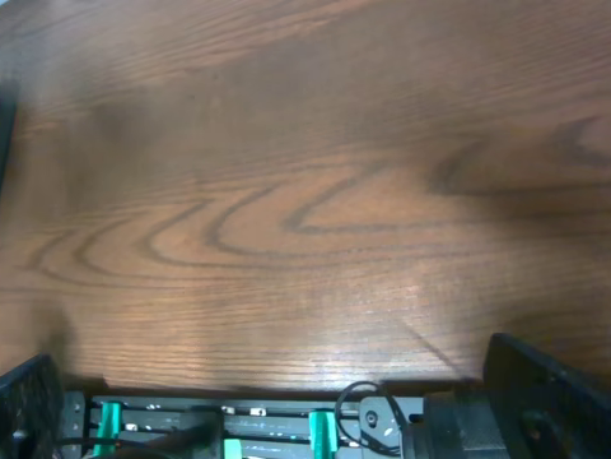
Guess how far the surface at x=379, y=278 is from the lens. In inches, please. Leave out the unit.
14.7

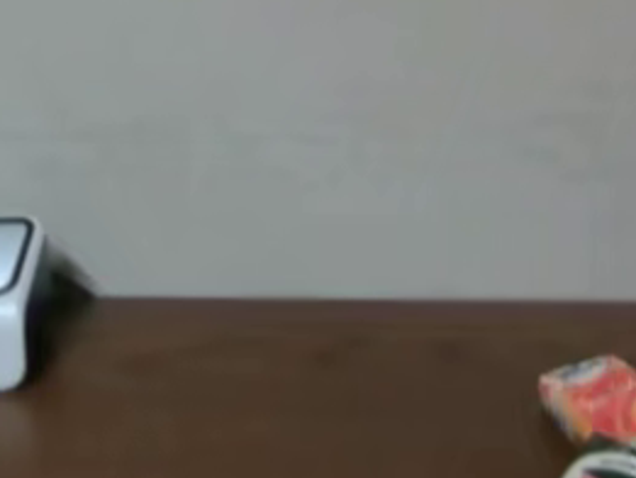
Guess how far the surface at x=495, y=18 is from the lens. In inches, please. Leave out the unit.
23.3

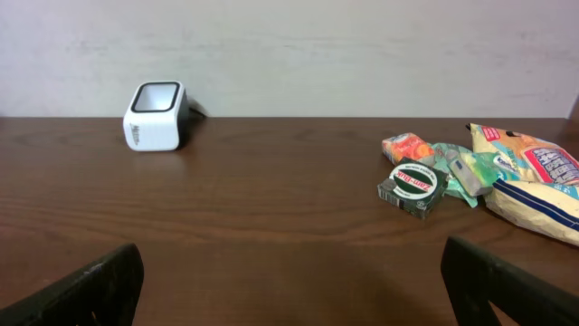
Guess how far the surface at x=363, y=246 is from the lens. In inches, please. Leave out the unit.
12.4

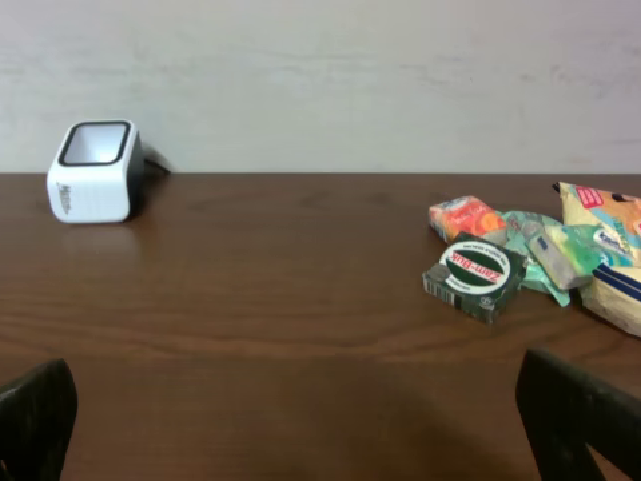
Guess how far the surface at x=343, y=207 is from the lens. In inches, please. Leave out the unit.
20.8

